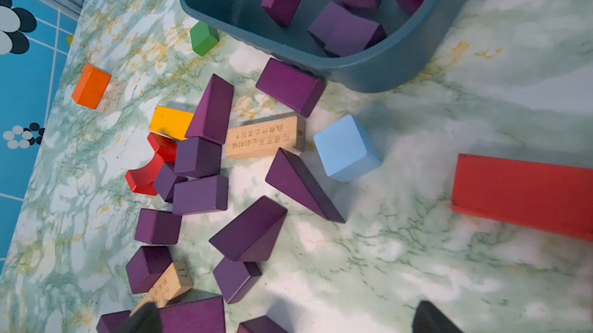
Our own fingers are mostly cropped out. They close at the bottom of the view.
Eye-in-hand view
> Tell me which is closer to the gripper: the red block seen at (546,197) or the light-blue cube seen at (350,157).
the light-blue cube
